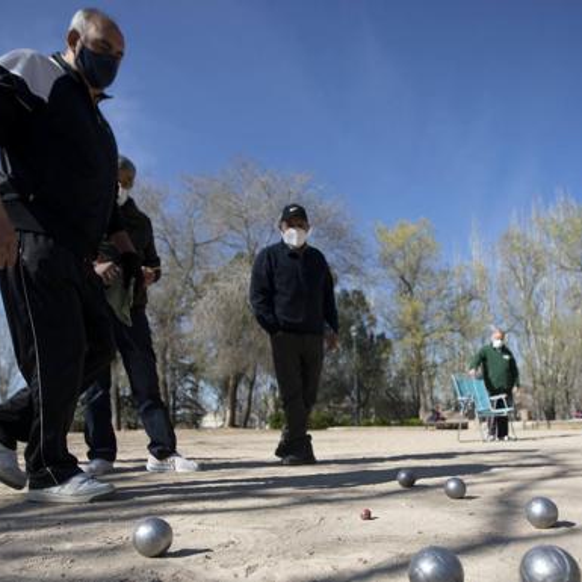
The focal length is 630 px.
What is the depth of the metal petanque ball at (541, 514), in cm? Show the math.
Endpoints: (524, 512), (558, 512)
Physical span ≈ 12.6 cm
Span in pixels = 558 - 524 = 34 px
Distance = focal length × physical span / span in pixels = 630 × 12.6 / 34 = 233.5 cm
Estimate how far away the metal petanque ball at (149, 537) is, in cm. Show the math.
Endpoints: (131, 537), (173, 537)
Physical span ≈ 12.8 cm
Span in pixels = 173 - 131 = 42 px
Distance = focal length × physical span / span in pixels = 630 × 12.8 / 42 = 192.0 cm
